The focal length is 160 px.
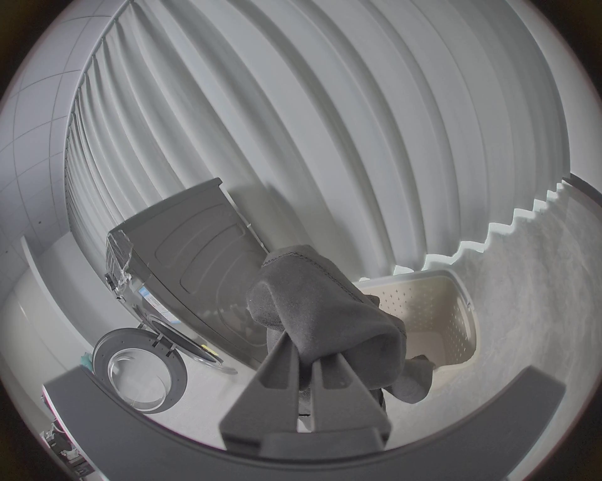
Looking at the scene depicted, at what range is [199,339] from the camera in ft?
1.064

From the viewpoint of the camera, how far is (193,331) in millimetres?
298

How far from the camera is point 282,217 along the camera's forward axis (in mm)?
772

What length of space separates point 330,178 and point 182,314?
65.0 centimetres

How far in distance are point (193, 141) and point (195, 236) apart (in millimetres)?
512

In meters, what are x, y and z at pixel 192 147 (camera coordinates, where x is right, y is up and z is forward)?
(-0.527, 0.451, 0.637)

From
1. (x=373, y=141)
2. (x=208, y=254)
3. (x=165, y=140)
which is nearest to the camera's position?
(x=208, y=254)

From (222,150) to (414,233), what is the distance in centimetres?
90.9

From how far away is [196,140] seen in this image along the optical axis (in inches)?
21.77

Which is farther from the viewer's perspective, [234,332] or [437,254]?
[437,254]

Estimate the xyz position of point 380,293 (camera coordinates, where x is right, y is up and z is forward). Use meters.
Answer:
(0.243, -0.165, 0.457)

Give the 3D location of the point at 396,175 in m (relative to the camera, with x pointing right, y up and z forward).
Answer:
(0.360, 0.244, 0.534)

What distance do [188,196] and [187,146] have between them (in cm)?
46.1

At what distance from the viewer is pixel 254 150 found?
584mm

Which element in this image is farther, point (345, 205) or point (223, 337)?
point (345, 205)

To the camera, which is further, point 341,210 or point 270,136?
point 341,210

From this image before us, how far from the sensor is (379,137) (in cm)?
48.7

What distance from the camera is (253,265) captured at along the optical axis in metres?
0.548

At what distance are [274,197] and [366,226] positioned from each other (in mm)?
423

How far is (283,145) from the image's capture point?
1.928ft

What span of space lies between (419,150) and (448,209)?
29.1cm

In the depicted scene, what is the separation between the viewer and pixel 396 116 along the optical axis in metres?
0.460

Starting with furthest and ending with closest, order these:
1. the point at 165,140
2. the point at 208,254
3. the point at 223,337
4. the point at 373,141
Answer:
the point at 165,140 > the point at 373,141 > the point at 208,254 > the point at 223,337
